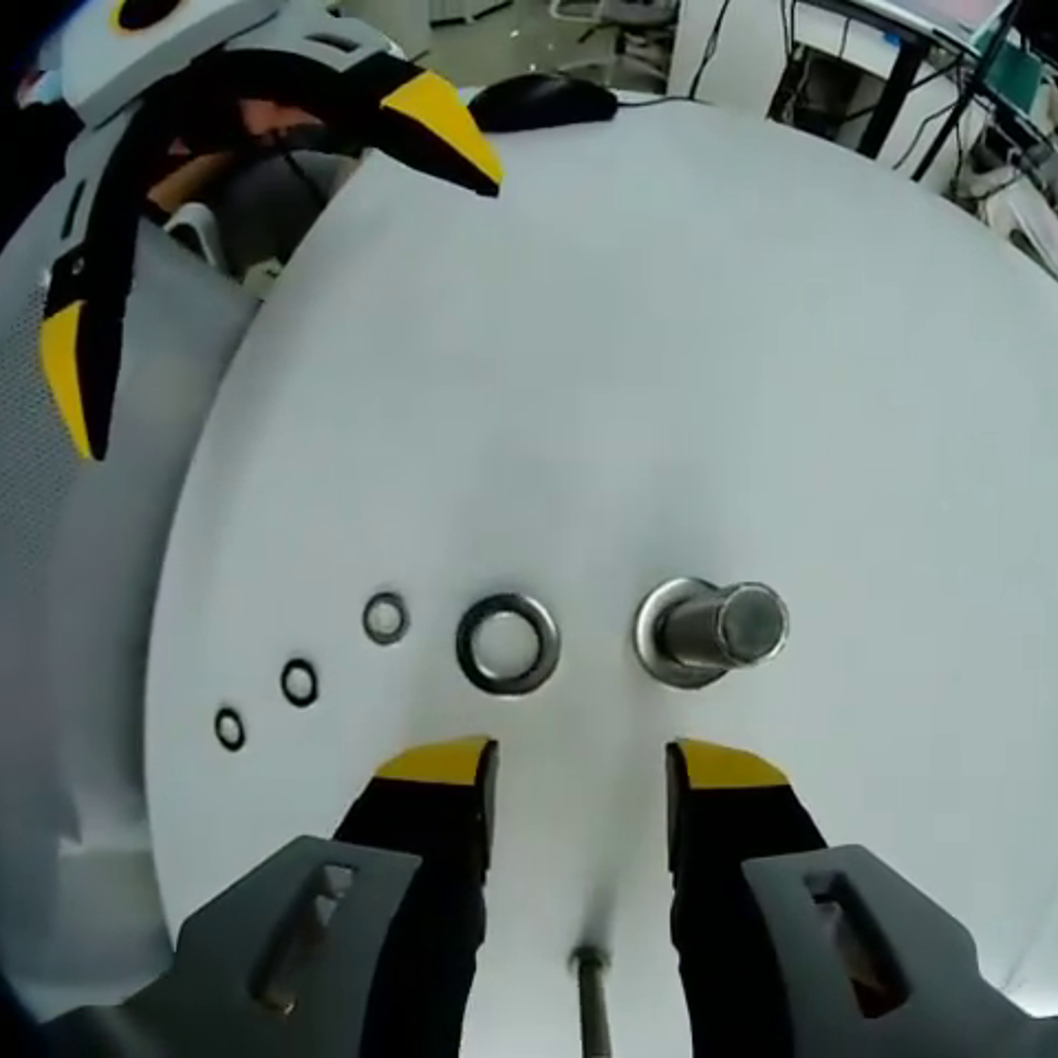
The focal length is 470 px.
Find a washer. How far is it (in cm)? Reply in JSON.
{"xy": [514, 605], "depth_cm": 15.6}
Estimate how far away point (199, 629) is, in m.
0.15
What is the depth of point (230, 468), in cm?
17.0
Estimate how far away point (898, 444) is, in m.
0.17
